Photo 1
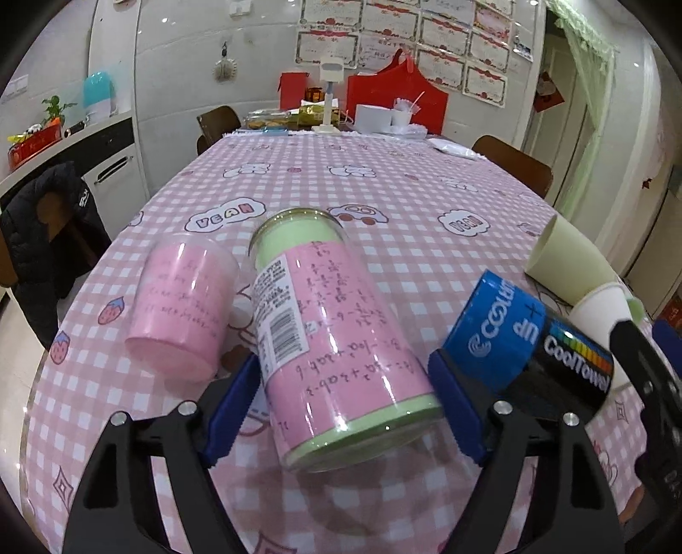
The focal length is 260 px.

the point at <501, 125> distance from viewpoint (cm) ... 109
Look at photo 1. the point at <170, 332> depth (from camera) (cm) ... 10
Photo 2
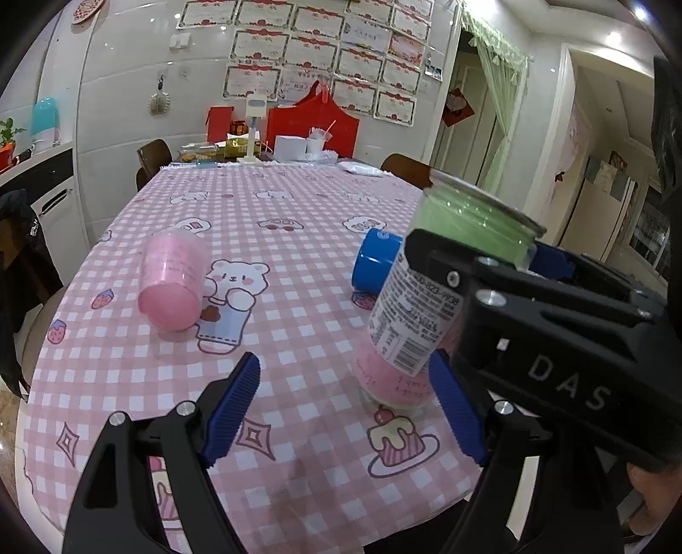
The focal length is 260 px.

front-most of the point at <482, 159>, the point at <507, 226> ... point at <507, 226>
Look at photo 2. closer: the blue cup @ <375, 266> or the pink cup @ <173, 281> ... pink cup
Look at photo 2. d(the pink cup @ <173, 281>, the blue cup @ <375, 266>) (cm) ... 17
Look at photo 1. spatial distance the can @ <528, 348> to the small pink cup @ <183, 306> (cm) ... 17
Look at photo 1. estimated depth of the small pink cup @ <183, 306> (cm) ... 11
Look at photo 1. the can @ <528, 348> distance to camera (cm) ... 10
